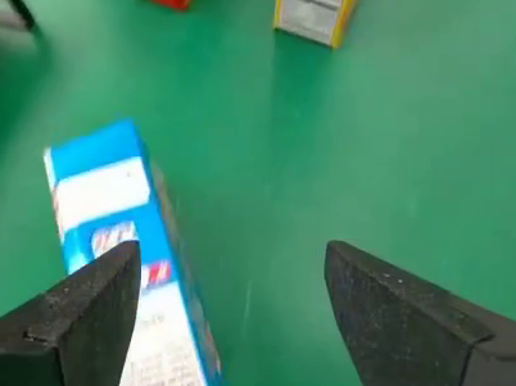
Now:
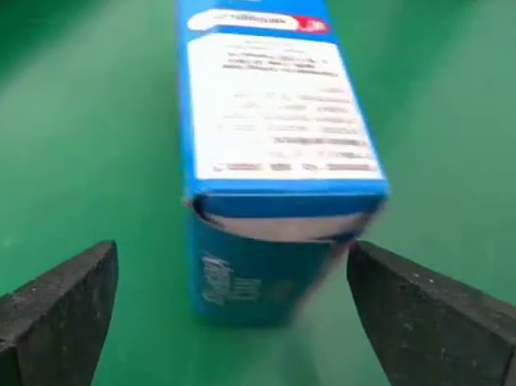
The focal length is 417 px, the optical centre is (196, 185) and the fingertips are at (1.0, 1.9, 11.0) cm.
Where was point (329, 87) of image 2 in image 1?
[174, 341]
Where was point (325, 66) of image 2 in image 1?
[171, 317]
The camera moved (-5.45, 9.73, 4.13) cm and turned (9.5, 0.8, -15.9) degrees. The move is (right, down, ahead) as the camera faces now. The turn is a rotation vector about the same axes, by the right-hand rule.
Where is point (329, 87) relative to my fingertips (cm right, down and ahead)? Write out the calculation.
Same point in image 1: (174, 341)
Lens distortion: small
Corrected for the turn = (174, 341) rotated by (-9.5, -0.8, 15.9) degrees = (111, 411)
Disparity in y = 411 − 87 = 324 px
Pixels from centre = 411 − 185 = 226 px
Depth = (focal length × move down − pixels from centre × move ahead) / disparity = (417 × 9.73 − 226 × 4.13) / 324 = (4057.41 − 933.38) / 324 = 3124.03 / 324 = 9.6 cm
Right of the camera = (x − centre x) × depth / focal length = (329 − 196) × 9.6 / 417 = 3.1 cm
Down from the camera = (y − centre y) × depth / focal length = (87 − 185) × 9.6 / 417 = -2.3 cm
From the fingertips = (right, down, depth) − fingertips = (3.1, -2.3, 9.6) − (1.0, 1.9, 11.0) = (2.1, -4.2, -1.4) cm
Is that point where the fingertips would close? no
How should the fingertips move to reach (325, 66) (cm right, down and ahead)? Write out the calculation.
Same point in image 1: (171, 317)
Lens distortion: small
Corrected for the turn = (171, 317) rotated by (-9.5, -0.8, 15.9) degrees = (116, 383)
Disparity in y = 383 − 66 = 317 px
Pixels from centre = 383 − 185 = 198 px
Depth = (focal length × move down − pixels from centre × move ahead) / disparity = (417 × 9.73 − 198 × 4.13) / 317 = (4057.41 − 817.74) / 317 = 3239.67 / 317 = 10.2 cm
Right of the camera = (x − centre x) × depth / focal length = (325 − 196) × 10.2 / 417 = 3.2 cm
Down from the camera = (y − centre y) × depth / focal length = (66 − 185) × 10.2 / 417 = -2.9 cm
From the fingertips = (right, down, depth) − fingertips = (3.2, -2.9, 10.2) − (1.0, 1.9, 11.0) = (2.2, -4.8, -0.8) cm
Is that point where the fingertips would close? no
